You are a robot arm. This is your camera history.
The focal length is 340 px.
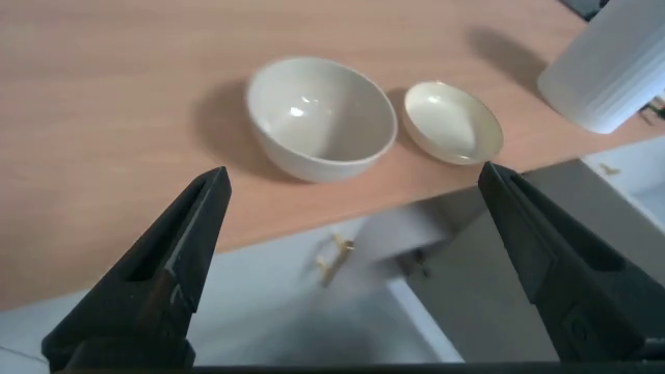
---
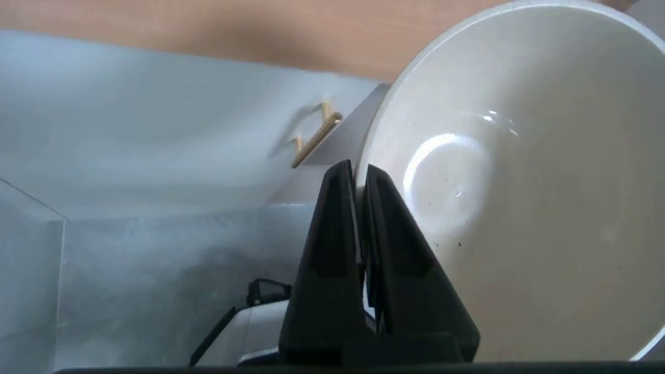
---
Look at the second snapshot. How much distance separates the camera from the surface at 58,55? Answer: approx. 20.3 centimeters
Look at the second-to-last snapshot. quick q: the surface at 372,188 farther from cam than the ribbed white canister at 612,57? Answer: nope
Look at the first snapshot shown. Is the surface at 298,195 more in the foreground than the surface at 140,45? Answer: yep
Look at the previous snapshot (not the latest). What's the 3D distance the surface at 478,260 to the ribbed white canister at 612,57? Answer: approx. 45.6 centimeters
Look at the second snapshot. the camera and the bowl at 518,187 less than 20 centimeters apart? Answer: yep
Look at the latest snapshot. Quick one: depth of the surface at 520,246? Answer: approx. 16.8 centimeters
